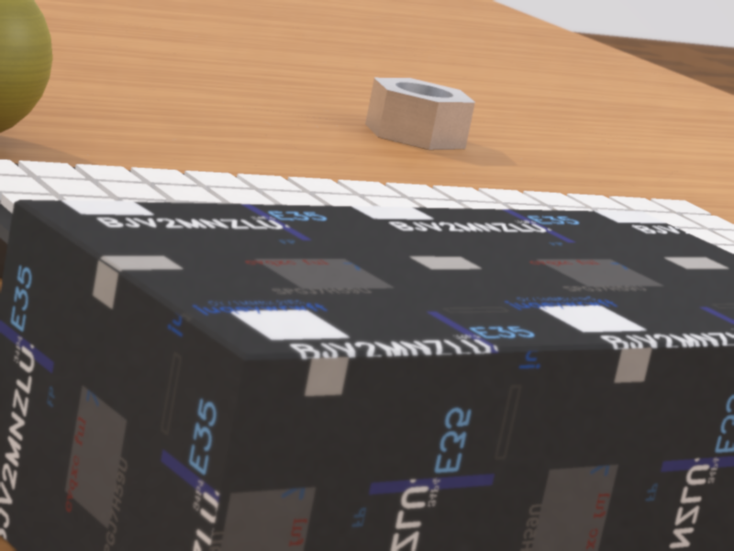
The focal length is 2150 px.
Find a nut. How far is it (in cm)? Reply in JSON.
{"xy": [419, 114], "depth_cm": 88.3}
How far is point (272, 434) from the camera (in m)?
0.372
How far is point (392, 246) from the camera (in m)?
0.452
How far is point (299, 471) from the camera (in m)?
0.378
